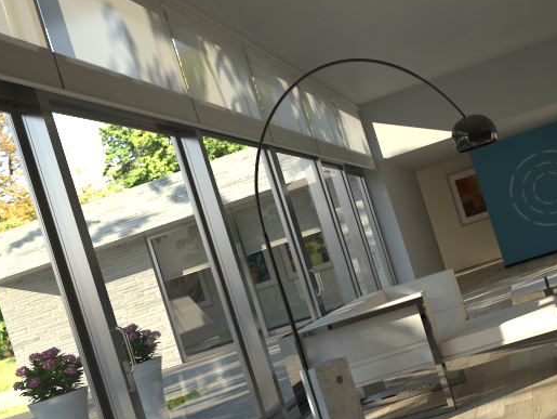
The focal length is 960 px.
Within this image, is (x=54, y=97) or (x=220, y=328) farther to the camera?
(x=220, y=328)

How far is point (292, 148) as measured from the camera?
8.82 m

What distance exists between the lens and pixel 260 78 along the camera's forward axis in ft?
28.0

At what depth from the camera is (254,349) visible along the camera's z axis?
6272 millimetres

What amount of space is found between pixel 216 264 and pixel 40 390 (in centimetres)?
238

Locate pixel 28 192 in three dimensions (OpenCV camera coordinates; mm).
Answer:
(-1129, -77, 4493)

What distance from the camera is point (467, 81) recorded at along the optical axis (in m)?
13.5

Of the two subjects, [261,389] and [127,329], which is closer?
[127,329]

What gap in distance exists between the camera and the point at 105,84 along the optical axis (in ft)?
16.7

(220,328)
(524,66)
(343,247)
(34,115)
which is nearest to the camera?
(34,115)

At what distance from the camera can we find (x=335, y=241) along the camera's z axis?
977 cm

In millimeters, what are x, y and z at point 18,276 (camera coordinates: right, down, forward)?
(-1092, 286, 4174)

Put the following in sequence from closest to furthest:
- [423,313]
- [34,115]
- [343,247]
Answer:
1. [34,115]
2. [423,313]
3. [343,247]

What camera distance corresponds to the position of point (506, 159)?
16655 millimetres

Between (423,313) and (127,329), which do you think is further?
(423,313)

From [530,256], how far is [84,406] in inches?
524

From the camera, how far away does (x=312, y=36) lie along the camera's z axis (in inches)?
355

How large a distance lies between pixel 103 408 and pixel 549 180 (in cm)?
1329

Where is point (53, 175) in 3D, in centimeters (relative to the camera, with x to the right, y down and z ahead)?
(-103, -15, 456)

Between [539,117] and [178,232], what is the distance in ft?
33.0

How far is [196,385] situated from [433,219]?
15926 mm

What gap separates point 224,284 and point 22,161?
2.09 m

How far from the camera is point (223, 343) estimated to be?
5984 millimetres
